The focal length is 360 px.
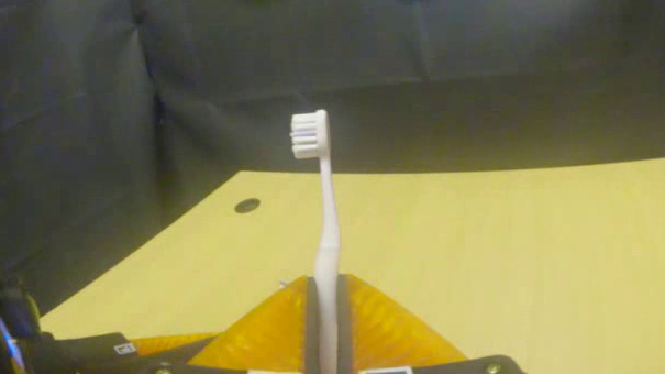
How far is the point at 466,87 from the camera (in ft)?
1.871

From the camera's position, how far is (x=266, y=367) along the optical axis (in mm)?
86

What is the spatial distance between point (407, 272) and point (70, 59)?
96.8cm

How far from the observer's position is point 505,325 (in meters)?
0.303

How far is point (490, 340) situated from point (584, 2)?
51.9 cm

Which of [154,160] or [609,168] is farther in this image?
[154,160]

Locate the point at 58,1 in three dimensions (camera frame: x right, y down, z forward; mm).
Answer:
(-745, -518, 600)

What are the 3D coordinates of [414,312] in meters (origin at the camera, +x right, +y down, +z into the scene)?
(0.088, 0.158, 0.356)

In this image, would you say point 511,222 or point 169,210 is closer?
point 511,222

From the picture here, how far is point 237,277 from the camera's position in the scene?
481 millimetres

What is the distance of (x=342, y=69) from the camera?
700 millimetres

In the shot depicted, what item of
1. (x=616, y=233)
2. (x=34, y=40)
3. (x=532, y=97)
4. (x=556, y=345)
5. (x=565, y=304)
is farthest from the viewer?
(x=34, y=40)

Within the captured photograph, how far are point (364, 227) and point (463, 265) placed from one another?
0.594 feet

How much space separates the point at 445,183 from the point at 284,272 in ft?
1.066

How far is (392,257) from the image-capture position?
45.8 centimetres

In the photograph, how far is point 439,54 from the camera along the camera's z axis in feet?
1.846

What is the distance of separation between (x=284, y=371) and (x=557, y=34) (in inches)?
22.78

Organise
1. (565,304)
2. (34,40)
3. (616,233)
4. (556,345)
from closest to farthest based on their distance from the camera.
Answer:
(556,345) < (565,304) < (616,233) < (34,40)

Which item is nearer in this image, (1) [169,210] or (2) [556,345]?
(2) [556,345]

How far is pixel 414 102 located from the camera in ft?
2.151

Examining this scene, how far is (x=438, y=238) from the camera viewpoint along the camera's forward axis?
0.474 metres

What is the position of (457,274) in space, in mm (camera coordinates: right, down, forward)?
(149, 124, 397)

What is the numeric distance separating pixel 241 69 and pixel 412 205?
55.6 centimetres
